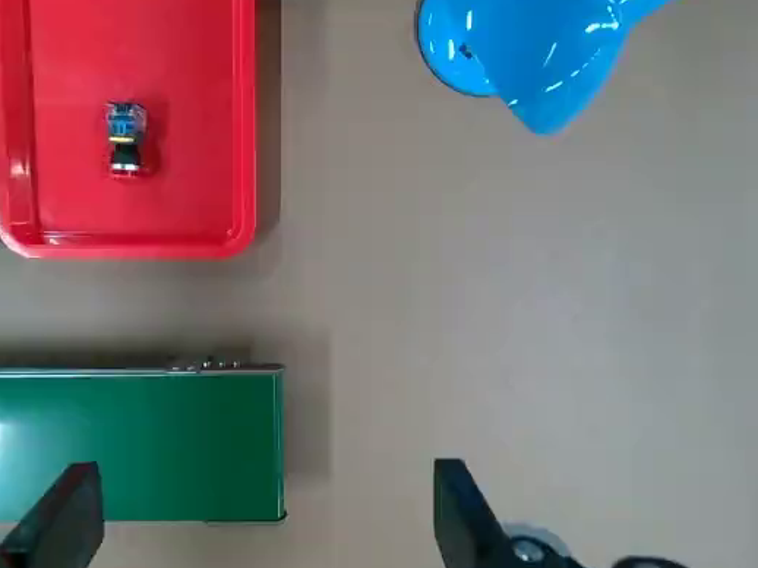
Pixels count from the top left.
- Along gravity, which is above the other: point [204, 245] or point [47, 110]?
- Point [204, 245].
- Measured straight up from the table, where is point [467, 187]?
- 0.000 meters.
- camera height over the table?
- 0.600 meters.
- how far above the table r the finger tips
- 0.451 meters.
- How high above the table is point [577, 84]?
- 0.302 meters.
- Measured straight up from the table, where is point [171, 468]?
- 0.068 meters.
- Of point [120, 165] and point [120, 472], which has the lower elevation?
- Point [120, 165].
